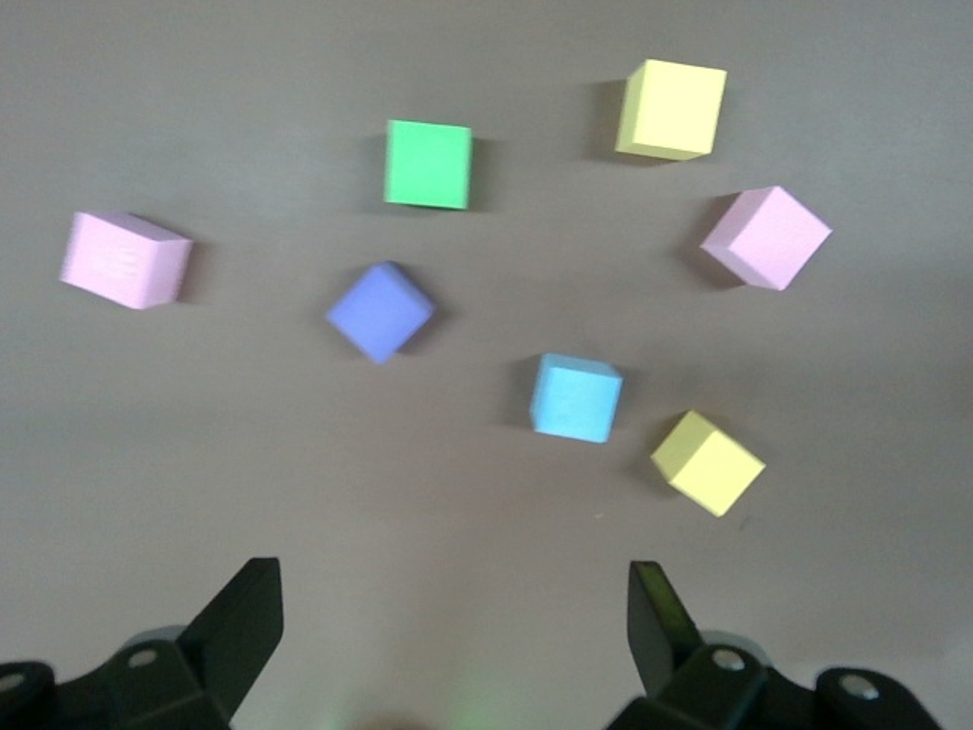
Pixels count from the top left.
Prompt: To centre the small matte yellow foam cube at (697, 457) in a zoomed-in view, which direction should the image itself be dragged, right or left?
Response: Left.

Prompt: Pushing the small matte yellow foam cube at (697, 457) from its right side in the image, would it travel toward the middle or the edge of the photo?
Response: The middle.

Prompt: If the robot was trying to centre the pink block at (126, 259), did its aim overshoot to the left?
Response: No.

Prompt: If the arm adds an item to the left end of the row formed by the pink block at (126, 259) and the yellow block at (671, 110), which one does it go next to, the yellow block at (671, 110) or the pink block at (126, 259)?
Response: The pink block.

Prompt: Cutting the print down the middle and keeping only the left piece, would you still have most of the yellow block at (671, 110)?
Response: No.

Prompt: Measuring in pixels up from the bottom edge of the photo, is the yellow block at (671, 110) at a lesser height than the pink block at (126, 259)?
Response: No.

